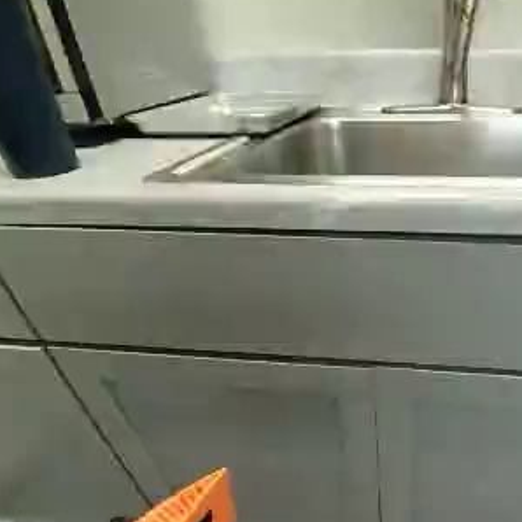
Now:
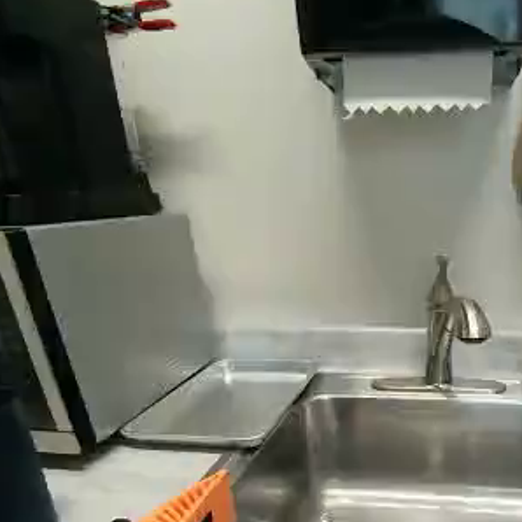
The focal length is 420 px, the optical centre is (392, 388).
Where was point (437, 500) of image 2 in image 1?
hidden
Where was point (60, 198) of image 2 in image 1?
out of view
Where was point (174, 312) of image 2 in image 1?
[164, 7]
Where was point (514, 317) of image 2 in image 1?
out of view
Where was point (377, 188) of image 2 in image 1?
out of view
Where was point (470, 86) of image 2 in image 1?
out of view
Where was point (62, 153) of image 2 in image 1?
out of view
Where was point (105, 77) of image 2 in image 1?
out of view
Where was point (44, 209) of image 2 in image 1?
out of view
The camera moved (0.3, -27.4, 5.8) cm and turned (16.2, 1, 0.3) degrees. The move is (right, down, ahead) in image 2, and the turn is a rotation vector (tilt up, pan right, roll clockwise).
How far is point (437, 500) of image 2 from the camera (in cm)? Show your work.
Same point in image 1: hidden, so can't triangulate
Depth by eye: about 79.9 cm
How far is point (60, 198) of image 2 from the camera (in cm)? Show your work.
Same point in image 1: out of view, so can't triangulate
Depth by eye: about 54.2 cm
